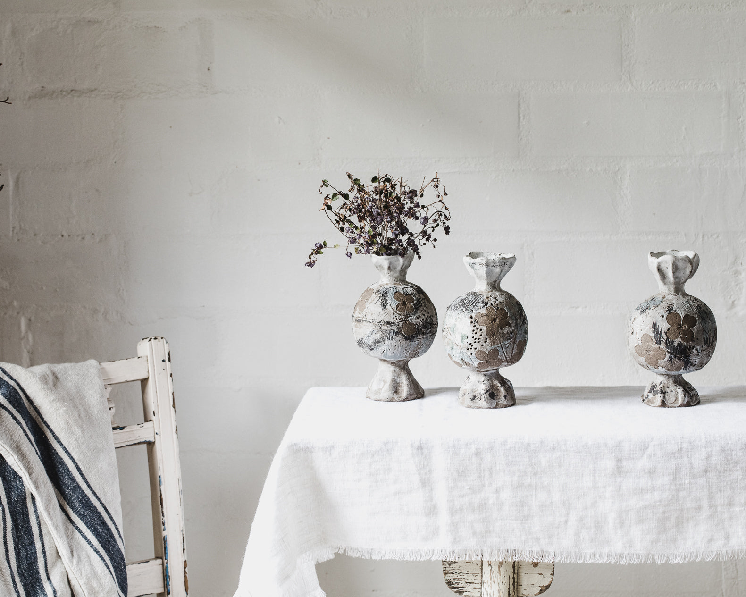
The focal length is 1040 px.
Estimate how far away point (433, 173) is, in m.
1.423
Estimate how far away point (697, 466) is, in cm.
104.8
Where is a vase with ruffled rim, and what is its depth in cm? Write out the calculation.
Location: (486, 332)
Edges: (485, 407), (488, 253)
Apparent size = √((488 - 485)² + (407 - 253)²) = 154 px
Physical size ≈ 16.8 cm
Depth = focal length · physical size / apparent size = 1040 · 16.8 / 154 = 113.5 cm
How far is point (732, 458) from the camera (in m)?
1.047
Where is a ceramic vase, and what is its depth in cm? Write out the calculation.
Location: (672, 331)
Edges: (671, 406), (674, 251)
Apparent size = √((674 - 671)² + (406 - 251)²) = 155 px
Physical size ≈ 16.8 cm
Depth = focal length · physical size / apparent size = 1040 · 16.8 / 155 = 112.7 cm
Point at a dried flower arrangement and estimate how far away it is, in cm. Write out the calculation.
Location: (383, 215)
Edges: (330, 220), (449, 213)
Apparent size = √((449 - 330)² + (220 - 213)²) = 119 px
Physical size ≈ 13.5 cm
Depth = focal length · physical size / apparent size = 1040 · 13.5 / 119 = 118.0 cm
